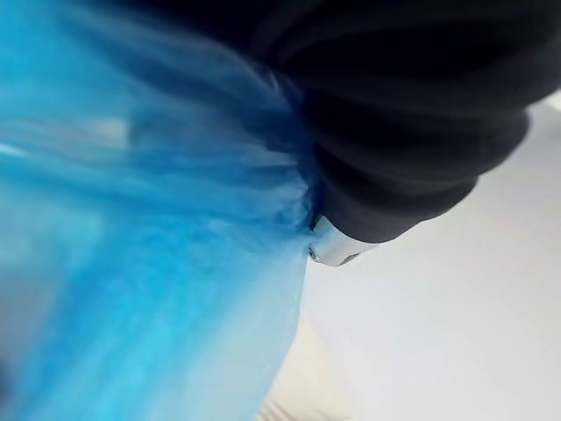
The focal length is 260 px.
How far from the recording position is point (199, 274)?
0.415 feet

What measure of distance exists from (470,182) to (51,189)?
0.15 m

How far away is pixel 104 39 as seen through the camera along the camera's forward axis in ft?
0.26

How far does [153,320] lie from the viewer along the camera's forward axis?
131 millimetres

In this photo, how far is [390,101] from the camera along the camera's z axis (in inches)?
2.13

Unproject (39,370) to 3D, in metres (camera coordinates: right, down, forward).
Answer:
(-0.127, 0.078, 0.133)

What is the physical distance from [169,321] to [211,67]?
4.58 inches

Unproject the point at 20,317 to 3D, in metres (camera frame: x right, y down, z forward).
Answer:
(-0.110, 0.041, 0.108)

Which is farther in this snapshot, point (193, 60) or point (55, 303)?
point (55, 303)

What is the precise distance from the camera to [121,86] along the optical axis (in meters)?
0.09

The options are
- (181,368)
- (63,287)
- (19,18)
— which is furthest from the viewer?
(181,368)

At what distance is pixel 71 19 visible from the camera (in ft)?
0.25

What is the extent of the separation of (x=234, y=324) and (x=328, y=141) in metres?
0.11

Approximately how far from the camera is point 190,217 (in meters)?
0.12

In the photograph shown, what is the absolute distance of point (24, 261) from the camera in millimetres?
105

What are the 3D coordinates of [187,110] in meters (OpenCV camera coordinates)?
(-0.034, -0.037, 0.090)

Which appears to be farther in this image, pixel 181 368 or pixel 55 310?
pixel 181 368

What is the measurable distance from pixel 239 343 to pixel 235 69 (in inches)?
5.42

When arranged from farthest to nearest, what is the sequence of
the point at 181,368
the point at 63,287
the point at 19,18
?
the point at 181,368 → the point at 63,287 → the point at 19,18

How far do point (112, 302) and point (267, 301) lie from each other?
0.07m

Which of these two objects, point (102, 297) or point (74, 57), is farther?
point (102, 297)

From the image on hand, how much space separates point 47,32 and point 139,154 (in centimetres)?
4.1

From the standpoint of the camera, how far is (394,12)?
4.6 centimetres
